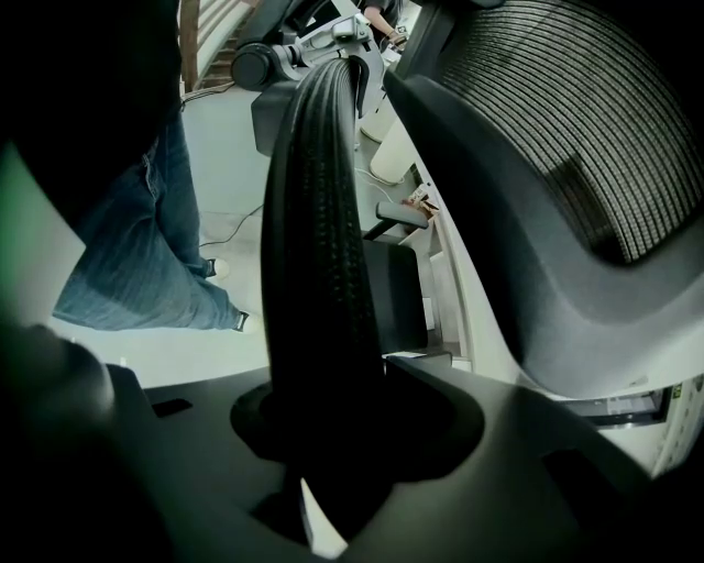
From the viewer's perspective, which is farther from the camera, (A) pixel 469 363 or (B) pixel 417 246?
(B) pixel 417 246

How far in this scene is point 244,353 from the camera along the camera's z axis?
0.809 m

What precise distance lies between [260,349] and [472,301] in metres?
1.088

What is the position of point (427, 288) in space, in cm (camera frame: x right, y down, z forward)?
(47.7, 8.0, 103.5)

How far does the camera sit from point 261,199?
0.793 metres

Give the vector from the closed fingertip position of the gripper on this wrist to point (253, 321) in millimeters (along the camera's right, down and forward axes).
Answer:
(-572, 207, 748)

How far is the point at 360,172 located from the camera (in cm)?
116.7

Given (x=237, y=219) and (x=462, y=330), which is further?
(x=237, y=219)

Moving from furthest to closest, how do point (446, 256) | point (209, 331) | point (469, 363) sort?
point (209, 331), point (446, 256), point (469, 363)

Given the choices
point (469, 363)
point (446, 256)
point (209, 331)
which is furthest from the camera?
point (209, 331)

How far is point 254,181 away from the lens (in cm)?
80.3

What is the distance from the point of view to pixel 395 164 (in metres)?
1.085

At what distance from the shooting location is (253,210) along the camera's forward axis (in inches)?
30.37

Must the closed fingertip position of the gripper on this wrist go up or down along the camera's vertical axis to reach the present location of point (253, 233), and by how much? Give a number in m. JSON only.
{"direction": "up", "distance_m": 0.319}

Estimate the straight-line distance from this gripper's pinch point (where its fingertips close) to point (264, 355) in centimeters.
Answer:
98.8

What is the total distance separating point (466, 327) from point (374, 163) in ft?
4.183

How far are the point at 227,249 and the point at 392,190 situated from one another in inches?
50.35

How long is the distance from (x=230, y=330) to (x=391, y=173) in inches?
60.67

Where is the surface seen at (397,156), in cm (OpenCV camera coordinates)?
(31.3, -86.8, 103.2)

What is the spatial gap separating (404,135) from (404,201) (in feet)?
1.582

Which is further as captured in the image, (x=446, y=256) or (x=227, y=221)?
(x=227, y=221)

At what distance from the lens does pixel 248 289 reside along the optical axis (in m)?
0.918

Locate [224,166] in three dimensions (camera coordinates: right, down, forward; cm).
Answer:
(-80.4, -68.4, 76.5)

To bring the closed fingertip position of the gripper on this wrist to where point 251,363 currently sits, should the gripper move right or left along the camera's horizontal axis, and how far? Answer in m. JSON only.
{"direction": "left", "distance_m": 0.586}

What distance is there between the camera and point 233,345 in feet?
2.618

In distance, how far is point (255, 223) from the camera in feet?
2.773

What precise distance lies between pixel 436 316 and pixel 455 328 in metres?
0.145
